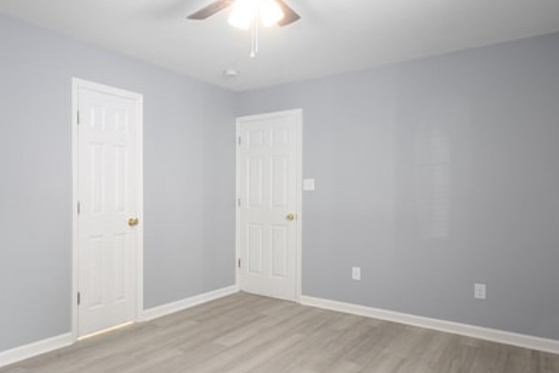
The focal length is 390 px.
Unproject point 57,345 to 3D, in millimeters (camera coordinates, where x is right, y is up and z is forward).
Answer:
(-1823, -1308, 2897)

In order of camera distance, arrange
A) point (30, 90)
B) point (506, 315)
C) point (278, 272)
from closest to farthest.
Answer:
point (30, 90) → point (506, 315) → point (278, 272)

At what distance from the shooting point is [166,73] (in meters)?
4.04

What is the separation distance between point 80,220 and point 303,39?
248cm

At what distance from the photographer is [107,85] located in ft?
11.1

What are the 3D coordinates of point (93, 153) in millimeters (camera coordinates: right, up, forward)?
(-1679, 296, 3264)

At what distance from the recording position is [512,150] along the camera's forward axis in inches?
146

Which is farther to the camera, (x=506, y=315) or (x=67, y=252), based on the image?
(x=506, y=315)

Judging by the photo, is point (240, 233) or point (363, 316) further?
point (240, 233)

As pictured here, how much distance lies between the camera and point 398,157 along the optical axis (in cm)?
418

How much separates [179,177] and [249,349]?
1965 millimetres

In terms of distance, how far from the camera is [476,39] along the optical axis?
3667 mm

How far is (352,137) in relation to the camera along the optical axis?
4.41m

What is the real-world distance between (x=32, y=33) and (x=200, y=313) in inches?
120

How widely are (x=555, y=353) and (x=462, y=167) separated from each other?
1.63m

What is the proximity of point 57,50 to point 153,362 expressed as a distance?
8.58 ft

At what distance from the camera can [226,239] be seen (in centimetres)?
488

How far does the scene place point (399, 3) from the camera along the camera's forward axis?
2.88m

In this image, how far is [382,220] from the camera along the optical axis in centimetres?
423

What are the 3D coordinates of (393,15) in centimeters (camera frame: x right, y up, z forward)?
(79, 125, 306)

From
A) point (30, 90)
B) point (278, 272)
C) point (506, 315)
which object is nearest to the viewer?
point (30, 90)

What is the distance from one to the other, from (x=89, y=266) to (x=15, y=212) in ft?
2.70

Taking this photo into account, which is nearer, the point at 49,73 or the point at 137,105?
the point at 49,73
